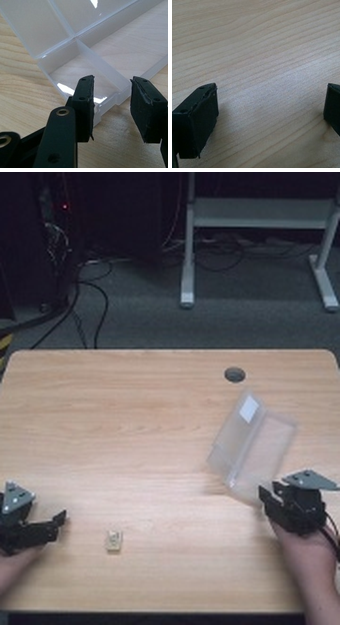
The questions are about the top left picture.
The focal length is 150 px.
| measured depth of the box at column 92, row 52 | 13 cm |
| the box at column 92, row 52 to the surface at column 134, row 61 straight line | 4 cm |
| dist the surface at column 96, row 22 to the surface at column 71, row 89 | 8 cm |
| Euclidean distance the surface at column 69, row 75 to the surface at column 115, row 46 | 6 cm |
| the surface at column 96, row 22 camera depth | 16 cm |
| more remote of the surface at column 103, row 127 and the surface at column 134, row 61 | The surface at column 134, row 61 |
